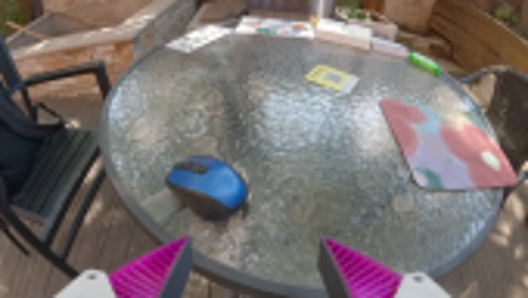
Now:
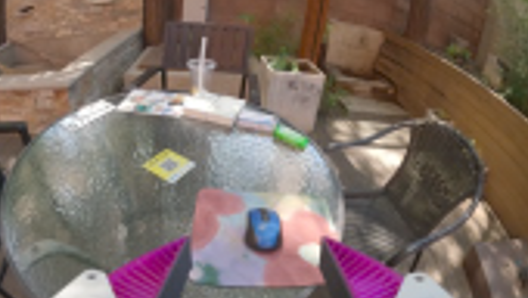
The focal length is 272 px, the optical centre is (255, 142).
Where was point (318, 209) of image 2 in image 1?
[476, 124]
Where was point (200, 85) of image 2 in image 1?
[320, 13]
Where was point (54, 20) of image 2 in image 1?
out of view
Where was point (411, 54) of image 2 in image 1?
[465, 13]
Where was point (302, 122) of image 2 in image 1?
hidden
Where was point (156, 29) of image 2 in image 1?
out of view
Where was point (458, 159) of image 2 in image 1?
out of view
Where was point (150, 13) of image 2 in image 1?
out of view
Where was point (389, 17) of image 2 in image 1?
out of view
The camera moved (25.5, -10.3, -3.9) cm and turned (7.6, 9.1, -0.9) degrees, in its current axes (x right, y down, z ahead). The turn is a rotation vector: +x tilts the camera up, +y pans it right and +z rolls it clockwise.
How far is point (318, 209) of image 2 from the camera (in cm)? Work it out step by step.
Match in image 1: (476, 124)
Lens distortion: too large to triangulate
Depth: about 51.6 cm
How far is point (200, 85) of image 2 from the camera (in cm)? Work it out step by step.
Match in image 1: (320, 13)
Lens distortion: too large to triangulate
Depth: about 83.1 cm
